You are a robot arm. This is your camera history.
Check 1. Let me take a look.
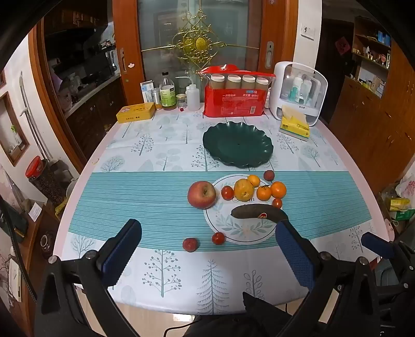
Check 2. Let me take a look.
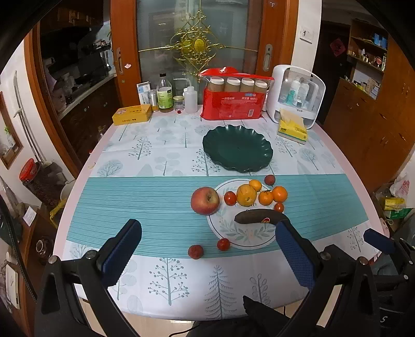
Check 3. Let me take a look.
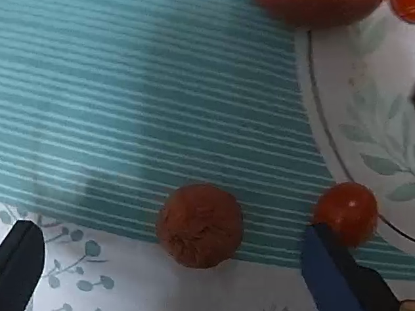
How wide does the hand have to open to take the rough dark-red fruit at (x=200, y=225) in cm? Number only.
3
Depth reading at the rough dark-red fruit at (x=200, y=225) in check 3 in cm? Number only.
14
